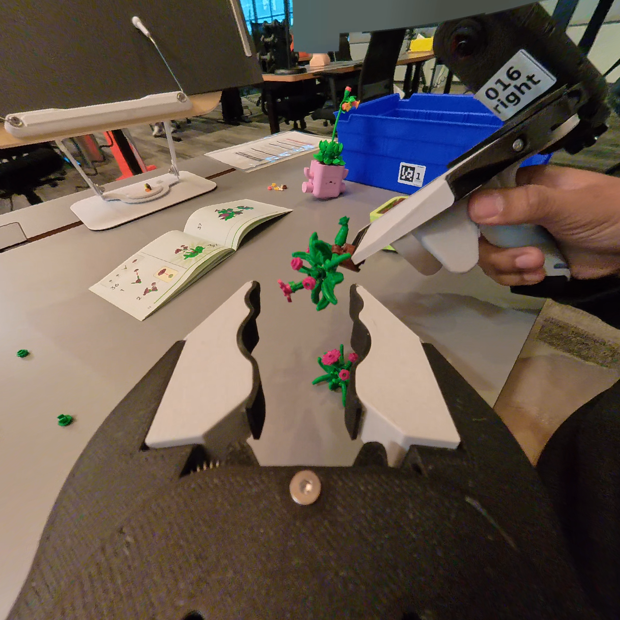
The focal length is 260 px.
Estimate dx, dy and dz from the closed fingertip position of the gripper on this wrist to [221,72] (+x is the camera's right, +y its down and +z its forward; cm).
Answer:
(-13.4, -34.3, 23.9)

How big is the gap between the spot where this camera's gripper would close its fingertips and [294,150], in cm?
61.7

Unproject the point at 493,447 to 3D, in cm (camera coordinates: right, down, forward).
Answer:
(4.3, 3.2, 6.1)

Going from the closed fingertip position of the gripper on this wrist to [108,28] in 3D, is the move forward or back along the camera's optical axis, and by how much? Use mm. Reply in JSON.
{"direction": "forward", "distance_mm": 170}

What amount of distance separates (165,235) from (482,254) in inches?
14.25

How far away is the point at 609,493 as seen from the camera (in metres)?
0.124

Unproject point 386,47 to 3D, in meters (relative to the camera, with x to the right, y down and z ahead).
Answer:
(0.512, -1.767, 1.750)

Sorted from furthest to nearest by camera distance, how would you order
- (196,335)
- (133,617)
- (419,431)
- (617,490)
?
1. (617,490)
2. (196,335)
3. (419,431)
4. (133,617)

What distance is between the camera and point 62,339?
24.8cm

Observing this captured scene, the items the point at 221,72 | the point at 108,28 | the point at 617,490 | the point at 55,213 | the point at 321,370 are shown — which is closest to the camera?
the point at 617,490

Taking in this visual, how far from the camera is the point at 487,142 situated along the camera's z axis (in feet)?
0.539

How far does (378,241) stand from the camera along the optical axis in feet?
0.504

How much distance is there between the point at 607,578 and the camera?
10.5 centimetres

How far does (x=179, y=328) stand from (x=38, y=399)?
0.366 feet

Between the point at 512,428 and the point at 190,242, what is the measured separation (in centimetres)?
37.0

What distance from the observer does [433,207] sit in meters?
0.145

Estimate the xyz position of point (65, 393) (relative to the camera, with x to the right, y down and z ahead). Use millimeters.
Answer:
(-194, 66, 206)

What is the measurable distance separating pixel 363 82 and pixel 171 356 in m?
2.389

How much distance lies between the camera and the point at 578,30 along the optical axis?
384.8cm

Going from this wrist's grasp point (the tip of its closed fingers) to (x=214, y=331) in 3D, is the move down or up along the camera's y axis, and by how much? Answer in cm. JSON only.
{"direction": "down", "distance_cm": 2.2}

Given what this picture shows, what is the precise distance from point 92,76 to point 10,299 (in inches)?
11.40

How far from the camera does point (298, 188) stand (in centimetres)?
47.6

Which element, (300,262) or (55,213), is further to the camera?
(55,213)

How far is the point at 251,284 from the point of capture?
0.128 metres

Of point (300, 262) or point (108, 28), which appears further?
point (108, 28)

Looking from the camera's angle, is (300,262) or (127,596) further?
(300,262)

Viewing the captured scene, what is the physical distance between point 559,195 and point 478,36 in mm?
111
